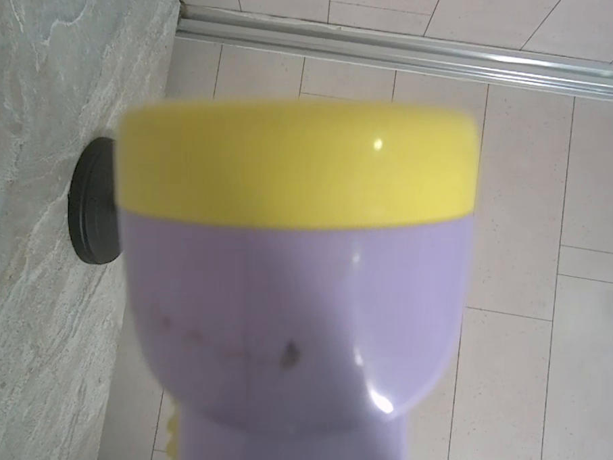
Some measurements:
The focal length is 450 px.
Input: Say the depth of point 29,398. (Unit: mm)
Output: 355
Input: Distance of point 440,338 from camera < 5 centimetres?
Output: No.
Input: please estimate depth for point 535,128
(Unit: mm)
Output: 637
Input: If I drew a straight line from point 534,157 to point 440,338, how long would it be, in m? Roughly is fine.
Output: 0.64
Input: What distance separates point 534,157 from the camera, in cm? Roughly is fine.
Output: 63
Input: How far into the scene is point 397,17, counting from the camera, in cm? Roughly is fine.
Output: 59
